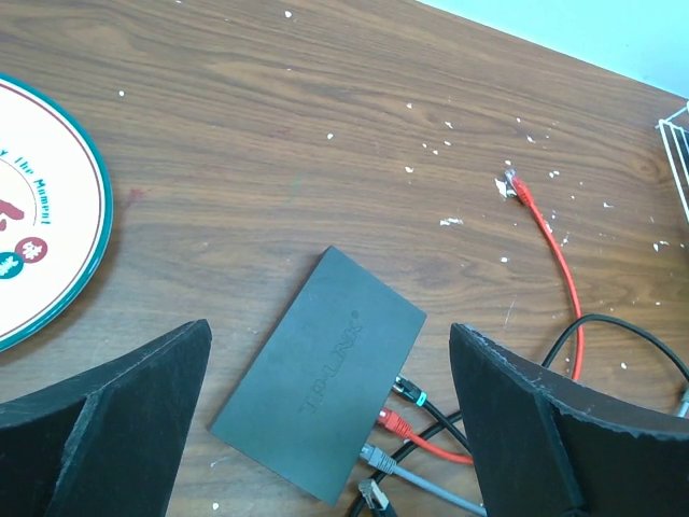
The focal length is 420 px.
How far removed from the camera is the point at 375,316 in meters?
0.33

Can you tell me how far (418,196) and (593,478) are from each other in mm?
360

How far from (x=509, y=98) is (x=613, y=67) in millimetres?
232

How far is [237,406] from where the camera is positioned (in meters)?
0.27

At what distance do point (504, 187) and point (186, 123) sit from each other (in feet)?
1.06

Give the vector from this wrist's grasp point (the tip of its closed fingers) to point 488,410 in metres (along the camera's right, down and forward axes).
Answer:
(0.043, 0.014, -0.041)

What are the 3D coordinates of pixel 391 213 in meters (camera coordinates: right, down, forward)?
(0.037, -0.045, 0.391)

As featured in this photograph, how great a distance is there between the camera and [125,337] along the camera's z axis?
283 millimetres

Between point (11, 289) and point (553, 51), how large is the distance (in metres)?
0.65

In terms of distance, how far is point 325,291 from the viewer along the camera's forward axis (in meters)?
0.32

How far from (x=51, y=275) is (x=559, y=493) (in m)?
0.30

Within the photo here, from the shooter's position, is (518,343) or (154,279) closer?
(154,279)

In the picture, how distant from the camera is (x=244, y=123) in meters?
0.36

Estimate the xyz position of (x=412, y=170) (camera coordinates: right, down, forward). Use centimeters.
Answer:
(6.1, -9.0, 41.5)

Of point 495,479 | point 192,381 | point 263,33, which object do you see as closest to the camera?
point 495,479

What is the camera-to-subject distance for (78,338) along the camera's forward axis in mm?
273

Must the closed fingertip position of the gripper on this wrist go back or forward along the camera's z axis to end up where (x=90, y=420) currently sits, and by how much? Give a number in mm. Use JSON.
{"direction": "back", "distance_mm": 69}

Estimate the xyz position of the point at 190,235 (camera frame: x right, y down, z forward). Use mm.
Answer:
(-123, -20, 318)

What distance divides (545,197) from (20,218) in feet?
1.59

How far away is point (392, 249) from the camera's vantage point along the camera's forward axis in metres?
0.38

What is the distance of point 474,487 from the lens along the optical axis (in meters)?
0.35

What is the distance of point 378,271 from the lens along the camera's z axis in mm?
370

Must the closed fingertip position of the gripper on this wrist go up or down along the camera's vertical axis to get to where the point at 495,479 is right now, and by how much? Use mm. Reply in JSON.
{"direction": "down", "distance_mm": 29}

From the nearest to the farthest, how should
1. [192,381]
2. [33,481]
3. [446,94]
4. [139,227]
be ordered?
[33,481] < [192,381] < [139,227] < [446,94]

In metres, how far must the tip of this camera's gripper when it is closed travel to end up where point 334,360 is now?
0.17

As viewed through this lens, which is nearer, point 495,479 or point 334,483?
point 495,479
